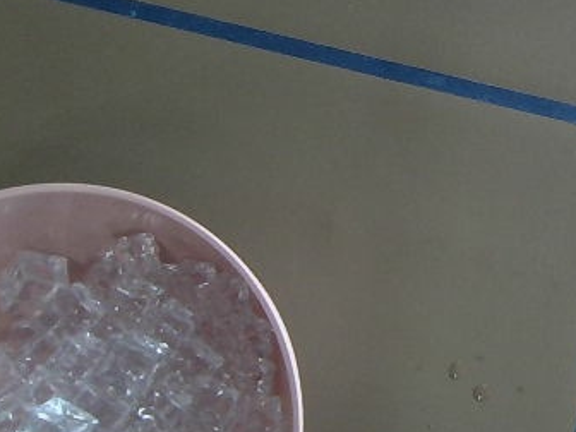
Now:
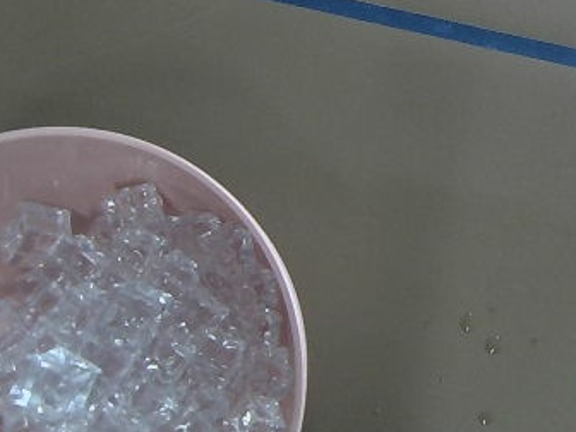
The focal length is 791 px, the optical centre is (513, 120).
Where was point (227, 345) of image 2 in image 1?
[221, 394]
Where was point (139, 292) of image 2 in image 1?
[137, 342]
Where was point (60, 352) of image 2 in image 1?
[58, 403]
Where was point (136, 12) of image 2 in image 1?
[135, 60]
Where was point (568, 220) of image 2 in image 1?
[555, 270]
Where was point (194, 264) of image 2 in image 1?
[190, 313]
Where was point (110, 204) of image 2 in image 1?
[108, 254]
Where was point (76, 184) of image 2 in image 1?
[75, 234]
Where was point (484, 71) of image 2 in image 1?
[476, 123]
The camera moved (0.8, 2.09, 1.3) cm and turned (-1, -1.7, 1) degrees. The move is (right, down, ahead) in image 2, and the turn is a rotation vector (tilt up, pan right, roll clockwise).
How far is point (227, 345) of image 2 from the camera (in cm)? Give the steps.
In image 1: (221, 394)
Lens distortion: small
Corrected for the turn = (221, 394) rotated by (1, 1.7, -1) degrees = (254, 381)
Disparity in y = 381 - 345 = 36 px
Pixels from centre = 381 - 120 = 261 px
Depth = (focal length × move down - pixels from centre × move ahead) / disparity = (791 × 2.09 - 261 × 1.3) / 36 = (1653.19 - 339.3) / 36 = 1313.89 / 36 = 36.5 cm
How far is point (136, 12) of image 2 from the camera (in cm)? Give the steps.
In image 1: (135, 60)
Lens distortion: small
Corrected for the turn = (135, 60) rotated by (1, 1.7, -1) degrees = (162, 53)
Disparity in y = 53 - 12 = 41 px
Pixels from centre = 53 - 120 = -67 px
Depth = (focal length × move down - pixels from centre × move ahead) / disparity = (791 × 2.09 - (-67) × 1.3) / 41 = (1653.19 - (-87.1)) / 41 = 1740.29 / 41 = 42.4 cm
